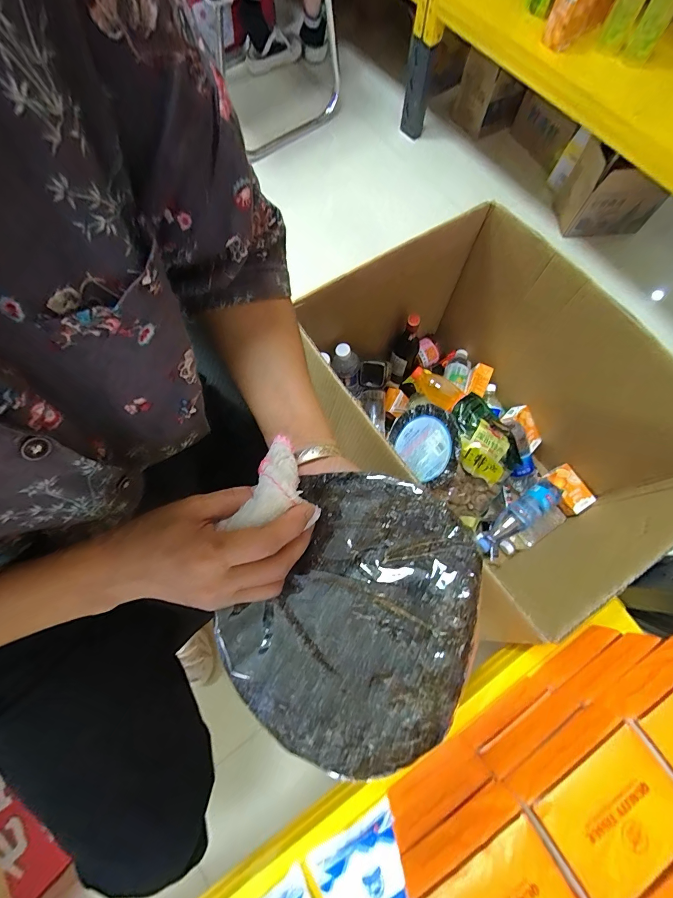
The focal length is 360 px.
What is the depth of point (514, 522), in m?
0.842
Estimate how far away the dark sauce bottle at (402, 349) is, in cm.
92.0
